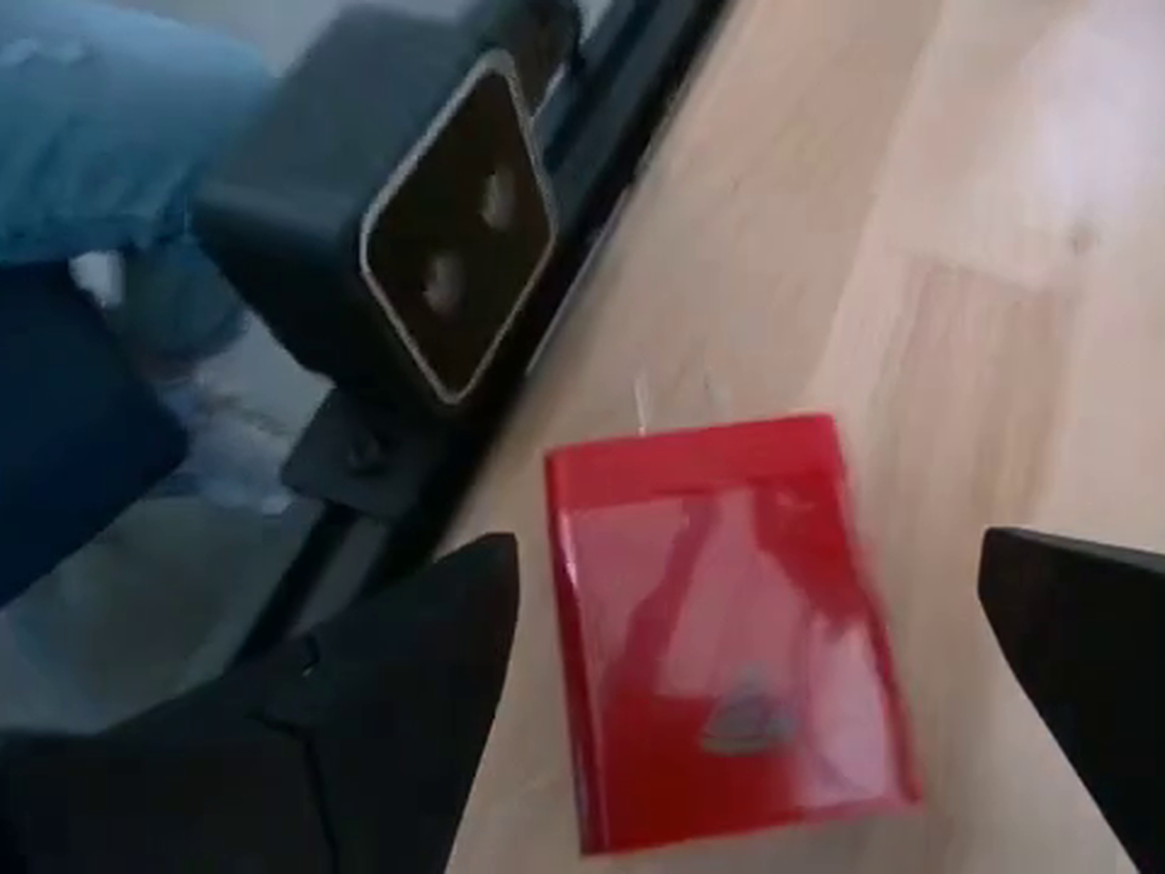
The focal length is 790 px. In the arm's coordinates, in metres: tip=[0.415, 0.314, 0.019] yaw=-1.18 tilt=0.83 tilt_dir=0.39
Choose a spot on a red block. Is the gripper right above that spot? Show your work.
Red block: at (726, 625)
Where the gripper would land: (760, 575)
Error right in the picture ≈ -0.005 m
Error up in the picture ≈ -0.007 m
Picture right, in the arm's axes = (cos(yaw), sin(yaw)) = (cos(-1.18), sin(-1.18)) = (0.381, -0.925)
Picture up, in the arm's axes = (-sin(yaw), cos(yaw)) = (0.925, 0.381)
Move = error right * picture right + error up * picture up = -0.005 * (0.381, -0.925) + (-0.007) * (0.925, 0.381) = (-0.008, 0.002) m
New position = tip + move = (0.415, 0.314) + (-0.008, 0.002) = (0.407, 0.316) m
Length of the move = sqrt((-0.008)^2 + 0.002^2) = 0.008 m
Lined up (within 0.02 m)? 0.008 < 0.02, so yes
